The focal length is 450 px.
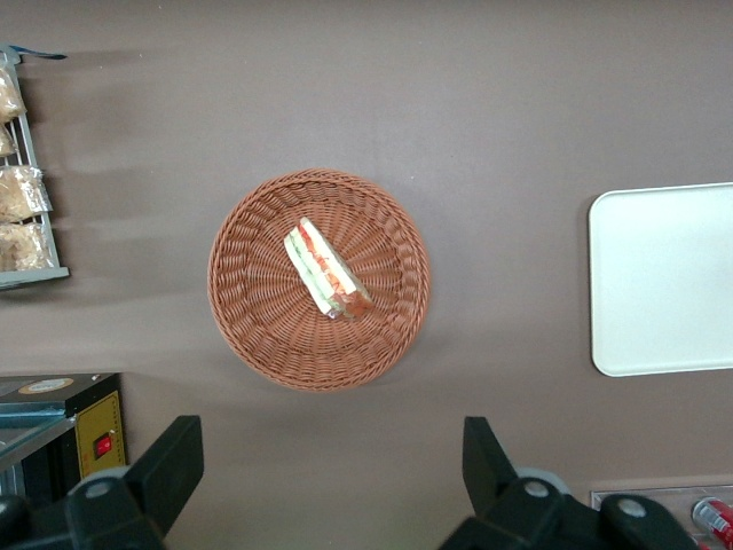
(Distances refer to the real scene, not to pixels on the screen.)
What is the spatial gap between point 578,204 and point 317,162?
373 mm

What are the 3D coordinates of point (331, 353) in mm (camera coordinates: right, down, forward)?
(-54, 103, 632)

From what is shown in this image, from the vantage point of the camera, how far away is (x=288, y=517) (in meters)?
0.68

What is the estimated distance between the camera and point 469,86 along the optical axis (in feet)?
2.00

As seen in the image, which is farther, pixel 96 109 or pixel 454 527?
pixel 454 527

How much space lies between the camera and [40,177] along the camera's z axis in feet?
1.99

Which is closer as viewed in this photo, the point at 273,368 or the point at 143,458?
the point at 143,458

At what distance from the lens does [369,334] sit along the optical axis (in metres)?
0.63

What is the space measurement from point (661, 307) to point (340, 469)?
0.53m

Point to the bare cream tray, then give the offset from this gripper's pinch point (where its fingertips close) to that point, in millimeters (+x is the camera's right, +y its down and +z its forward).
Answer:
(665,281), offset (436, -52, 467)

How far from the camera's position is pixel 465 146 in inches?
24.35

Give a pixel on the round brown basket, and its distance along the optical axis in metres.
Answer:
(259,322), 0.631 metres

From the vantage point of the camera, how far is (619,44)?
603mm

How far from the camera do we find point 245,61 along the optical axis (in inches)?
24.06

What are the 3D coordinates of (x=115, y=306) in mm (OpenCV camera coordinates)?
(-373, 37, 647)

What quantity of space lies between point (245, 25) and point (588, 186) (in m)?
0.53

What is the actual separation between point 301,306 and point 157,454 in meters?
0.51

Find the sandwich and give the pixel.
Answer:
(324, 270)

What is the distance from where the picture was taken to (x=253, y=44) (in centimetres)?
60.9
